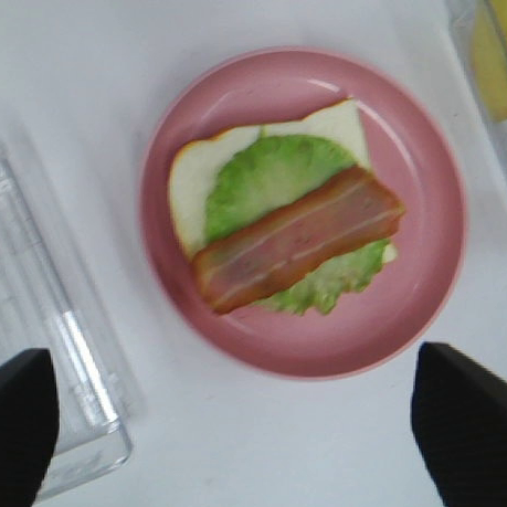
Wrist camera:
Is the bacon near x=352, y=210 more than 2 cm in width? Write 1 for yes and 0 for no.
1
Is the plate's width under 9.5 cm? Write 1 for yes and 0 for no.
0
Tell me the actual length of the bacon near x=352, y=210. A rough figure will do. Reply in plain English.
Approximately 13 cm.
